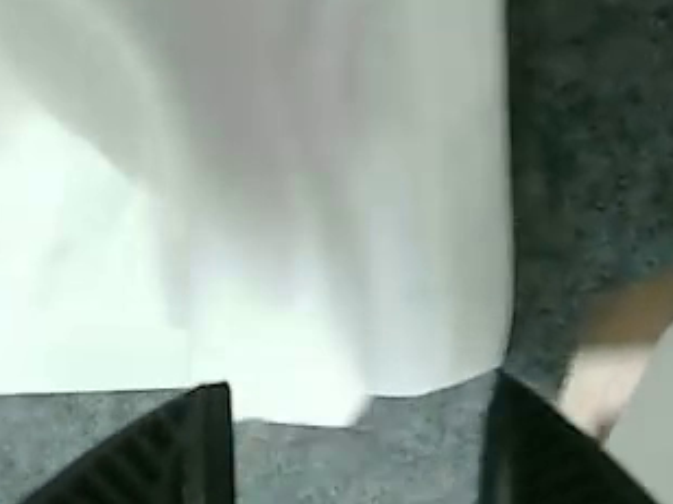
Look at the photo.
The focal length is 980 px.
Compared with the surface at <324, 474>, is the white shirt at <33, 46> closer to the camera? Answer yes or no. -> yes
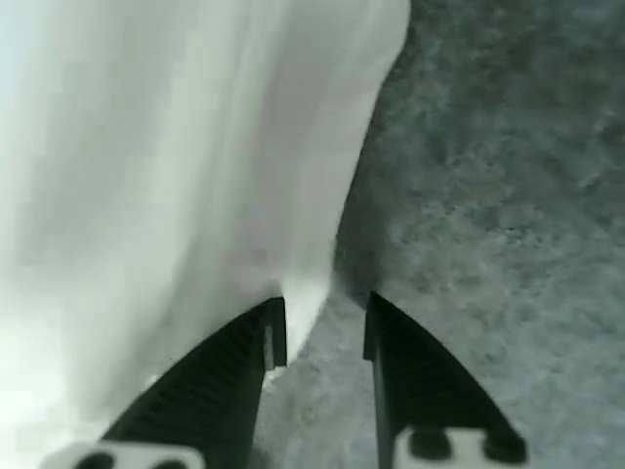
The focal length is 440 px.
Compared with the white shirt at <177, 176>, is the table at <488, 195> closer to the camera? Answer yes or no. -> yes
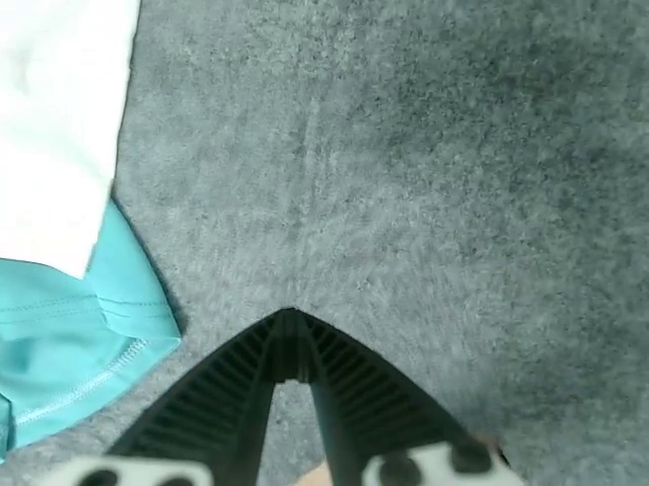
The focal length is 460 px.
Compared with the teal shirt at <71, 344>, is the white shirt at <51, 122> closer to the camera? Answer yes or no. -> yes
